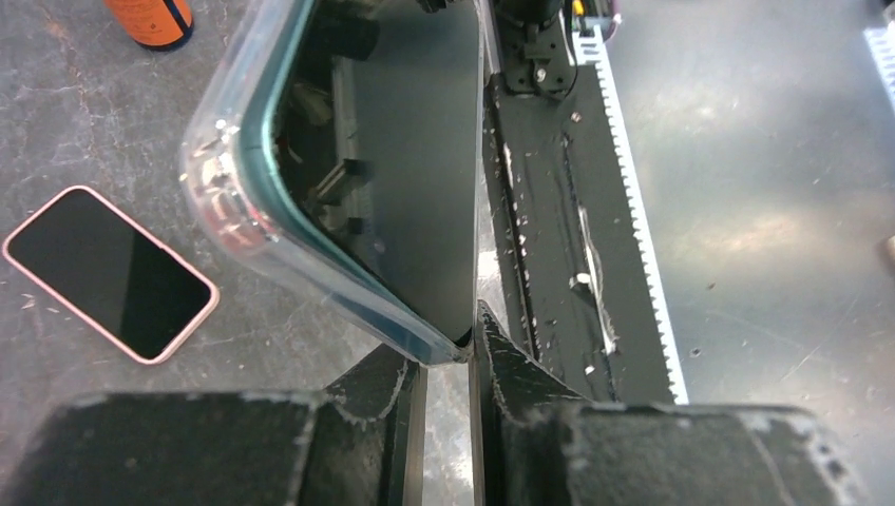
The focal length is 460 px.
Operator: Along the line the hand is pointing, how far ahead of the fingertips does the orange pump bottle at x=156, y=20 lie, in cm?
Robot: 31.3 cm.
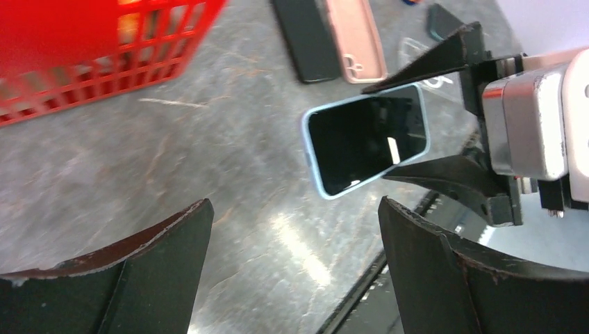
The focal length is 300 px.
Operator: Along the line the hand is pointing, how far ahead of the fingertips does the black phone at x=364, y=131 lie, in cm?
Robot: 10.8 cm.
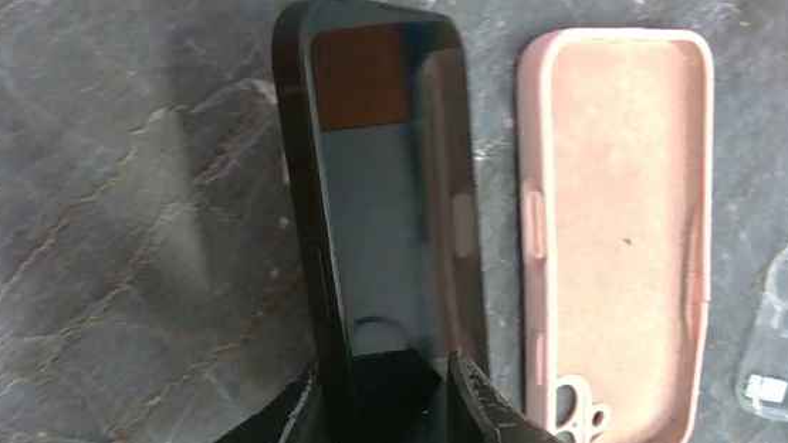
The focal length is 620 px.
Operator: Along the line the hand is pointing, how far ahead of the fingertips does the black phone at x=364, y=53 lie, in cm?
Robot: 3.5 cm.
